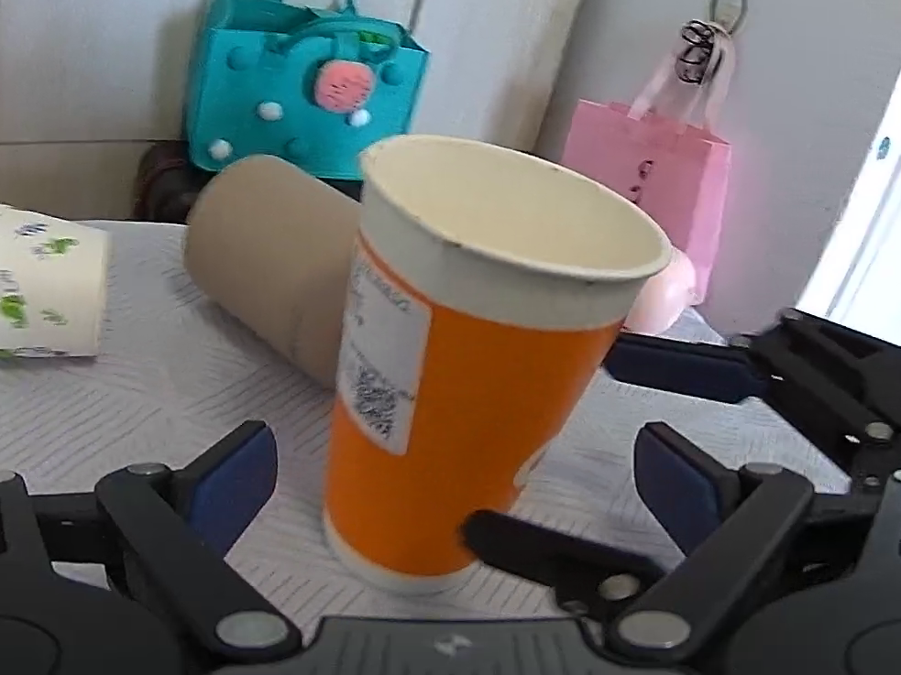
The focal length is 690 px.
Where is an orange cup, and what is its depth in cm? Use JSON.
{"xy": [468, 364], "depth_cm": 16.0}
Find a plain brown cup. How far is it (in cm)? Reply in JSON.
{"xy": [281, 266], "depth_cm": 27.7}
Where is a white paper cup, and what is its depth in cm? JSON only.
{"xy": [6, 281], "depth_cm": 21.7}
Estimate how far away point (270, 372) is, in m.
0.296
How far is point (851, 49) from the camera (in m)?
0.788
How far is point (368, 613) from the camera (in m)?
0.203
